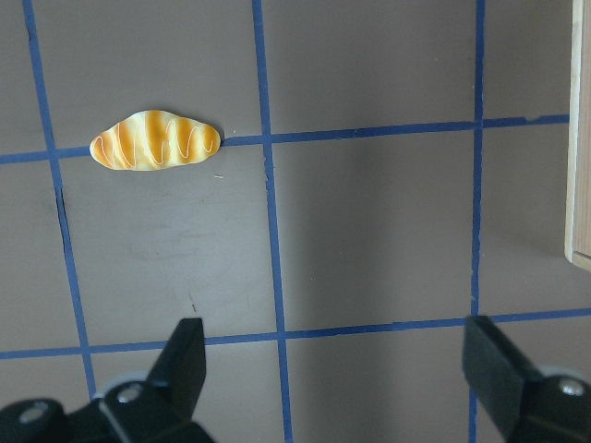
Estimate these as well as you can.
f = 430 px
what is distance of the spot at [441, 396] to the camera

About 52.5 cm.

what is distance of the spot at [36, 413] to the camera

About 9.0 cm.

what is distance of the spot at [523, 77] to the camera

About 45.1 cm.

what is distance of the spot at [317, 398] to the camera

About 52.1 cm.

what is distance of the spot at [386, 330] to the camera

About 50.6 cm.

